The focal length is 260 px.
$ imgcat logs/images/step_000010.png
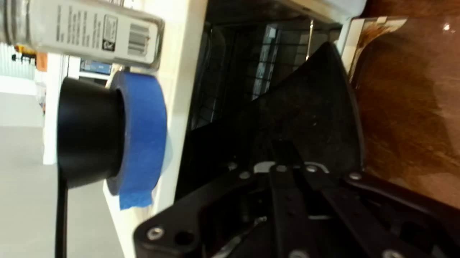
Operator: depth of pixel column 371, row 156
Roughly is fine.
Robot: 271 millimeters
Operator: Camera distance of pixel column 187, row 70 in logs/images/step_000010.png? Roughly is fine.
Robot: 188 millimeters
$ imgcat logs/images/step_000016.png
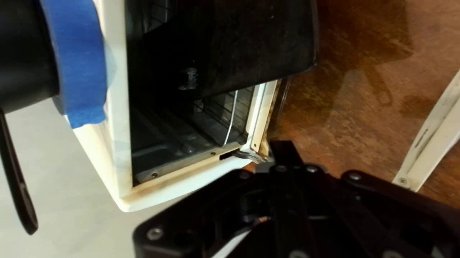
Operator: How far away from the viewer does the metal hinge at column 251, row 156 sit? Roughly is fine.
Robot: 342 millimeters
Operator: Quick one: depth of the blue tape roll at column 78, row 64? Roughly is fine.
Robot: 165 millimeters
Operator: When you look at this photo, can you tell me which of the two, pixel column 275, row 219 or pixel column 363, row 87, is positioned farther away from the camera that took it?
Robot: pixel column 363, row 87
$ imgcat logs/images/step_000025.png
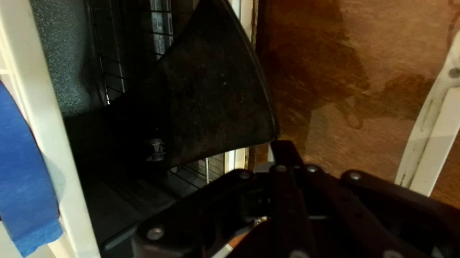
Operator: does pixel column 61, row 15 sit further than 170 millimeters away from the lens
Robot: yes
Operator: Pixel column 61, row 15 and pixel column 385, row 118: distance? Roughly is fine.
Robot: 385 millimeters
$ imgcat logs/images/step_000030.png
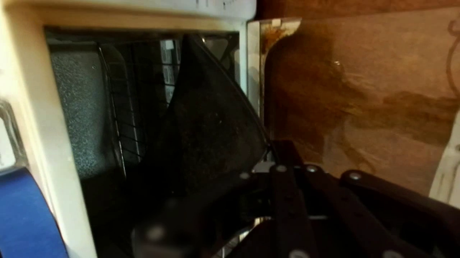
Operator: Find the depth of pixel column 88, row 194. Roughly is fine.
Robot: 391 millimeters
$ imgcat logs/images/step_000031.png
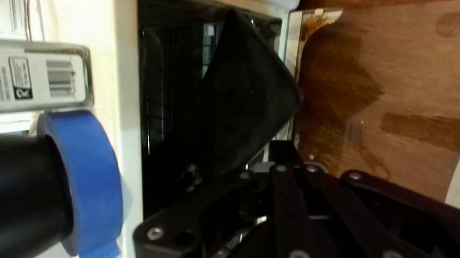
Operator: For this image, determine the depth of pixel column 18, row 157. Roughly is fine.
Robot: 161 millimeters
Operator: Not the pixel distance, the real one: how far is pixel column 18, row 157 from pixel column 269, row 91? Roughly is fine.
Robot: 176 millimeters
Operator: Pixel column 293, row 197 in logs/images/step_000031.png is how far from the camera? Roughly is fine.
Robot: 97 millimeters
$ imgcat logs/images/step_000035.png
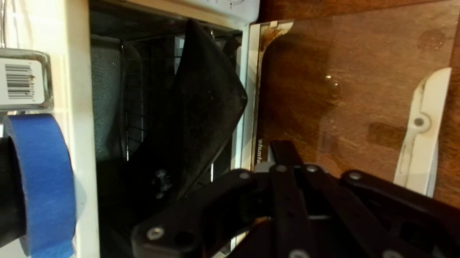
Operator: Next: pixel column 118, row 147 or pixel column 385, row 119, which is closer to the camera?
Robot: pixel column 385, row 119
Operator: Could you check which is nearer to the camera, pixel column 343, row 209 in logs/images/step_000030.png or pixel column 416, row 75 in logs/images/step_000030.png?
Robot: pixel column 343, row 209 in logs/images/step_000030.png
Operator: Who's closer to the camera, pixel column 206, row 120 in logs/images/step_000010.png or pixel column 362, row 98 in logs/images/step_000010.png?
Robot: pixel column 362, row 98 in logs/images/step_000010.png
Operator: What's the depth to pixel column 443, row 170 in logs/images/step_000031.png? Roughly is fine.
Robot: 215 millimeters
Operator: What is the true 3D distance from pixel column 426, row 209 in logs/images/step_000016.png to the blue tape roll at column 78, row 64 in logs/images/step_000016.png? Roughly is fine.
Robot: 194 millimeters
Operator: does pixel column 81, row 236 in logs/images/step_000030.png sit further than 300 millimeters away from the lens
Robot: no
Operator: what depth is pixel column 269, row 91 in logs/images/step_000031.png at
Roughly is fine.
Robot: 214 millimeters
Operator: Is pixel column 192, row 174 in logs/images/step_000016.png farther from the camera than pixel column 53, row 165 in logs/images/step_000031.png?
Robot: yes
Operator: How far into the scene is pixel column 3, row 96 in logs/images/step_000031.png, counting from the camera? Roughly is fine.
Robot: 144 millimeters
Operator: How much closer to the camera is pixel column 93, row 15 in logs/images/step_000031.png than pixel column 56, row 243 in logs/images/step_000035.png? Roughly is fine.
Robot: 25 millimeters
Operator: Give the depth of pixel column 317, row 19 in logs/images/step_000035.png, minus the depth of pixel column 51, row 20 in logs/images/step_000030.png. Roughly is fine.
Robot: 128 millimeters
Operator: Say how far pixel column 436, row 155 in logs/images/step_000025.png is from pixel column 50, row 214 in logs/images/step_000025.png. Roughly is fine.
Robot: 247 millimeters
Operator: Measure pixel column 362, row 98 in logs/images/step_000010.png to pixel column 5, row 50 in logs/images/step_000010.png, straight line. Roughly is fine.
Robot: 2242 millimeters
